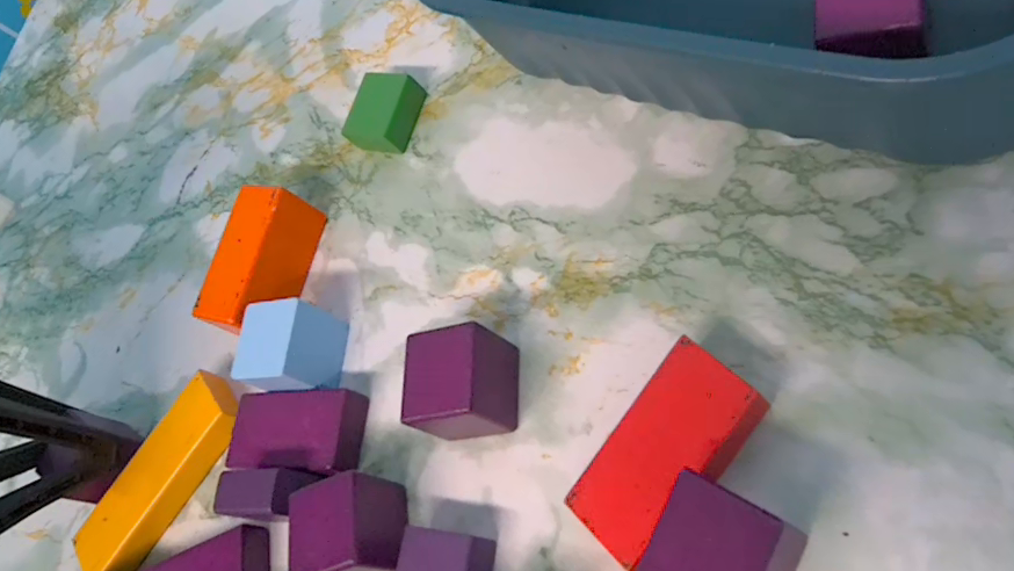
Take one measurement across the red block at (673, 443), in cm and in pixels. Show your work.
True size ≈ 5.8 cm
Opposite edges: (601, 541), (728, 369)
Size in pixels = sqrt((728 - 601)^2 + (541 - 369)^2) = 214 px
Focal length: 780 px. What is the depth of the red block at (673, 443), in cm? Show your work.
Depth = focal length * true size / size in pixels = 780 * 5.8 / 214 = 21.1 cm
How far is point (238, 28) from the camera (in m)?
0.449
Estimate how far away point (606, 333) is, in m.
0.263
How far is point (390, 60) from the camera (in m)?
0.371
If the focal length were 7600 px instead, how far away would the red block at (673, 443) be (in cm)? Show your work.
Depth = focal length * true size / size in pixels = 7600 * 5.8 / 214 = 206.0 cm
